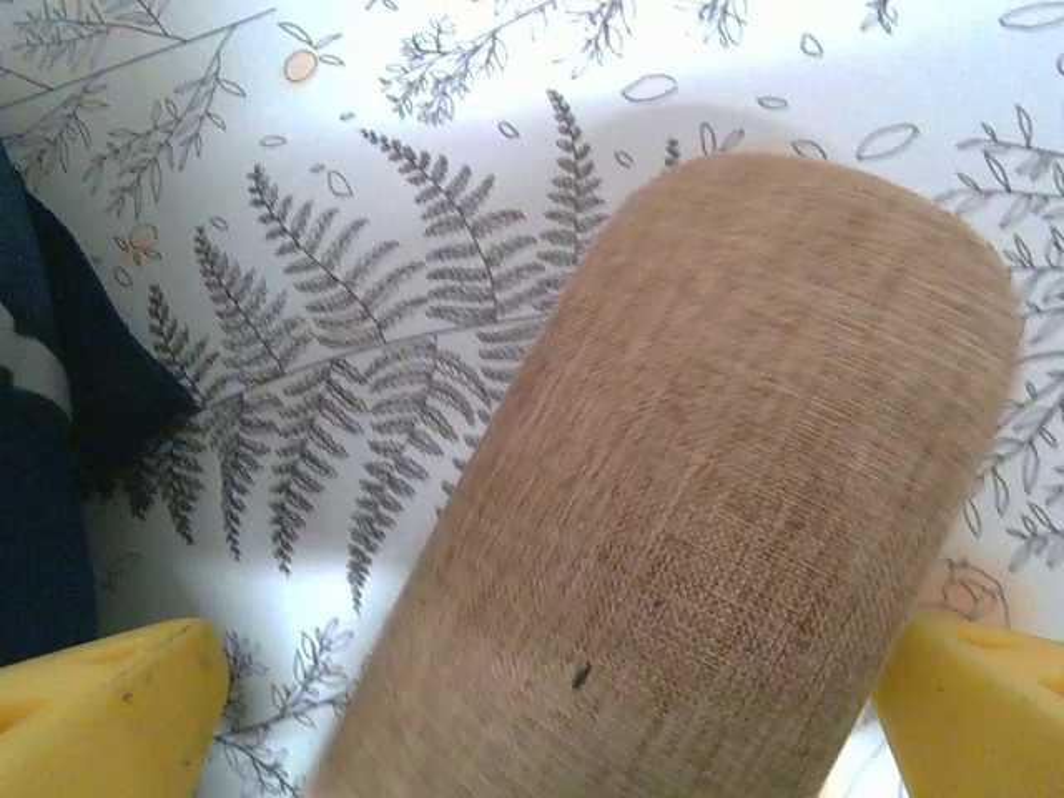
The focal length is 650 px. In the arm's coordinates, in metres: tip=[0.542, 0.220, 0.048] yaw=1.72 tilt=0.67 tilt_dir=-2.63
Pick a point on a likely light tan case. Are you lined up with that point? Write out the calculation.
Likely light tan case: pixel (732, 501)
Where the gripper would land, going straight down: (545, 645)
Offset right in the image ≈ 0.027 m
Offset up in the image ≈ 0.019 m
Image right, in the arm's axes = (cos(yaw), sin(yaw)) = (cos(1.72), sin(1.72)) = (-0.149, 0.989)
Image up, in the arm's axes = (-sin(yaw), cos(yaw)) = (-0.989, -0.149)
Move = offset right × image right + offset up × image up = 0.027 × (-0.149, 0.989) + 0.019 × (-0.989, -0.149) = (-0.023, 0.024) m
Goal = tip + move = (0.542, 0.220) + (-0.023, 0.024) = (0.519, 0.244) m
Length of the move = √((-0.023)² + 0.024²) = 0.033 m
Lined up (within 0.02 m)? 0.033 ≥ 0.02, so no
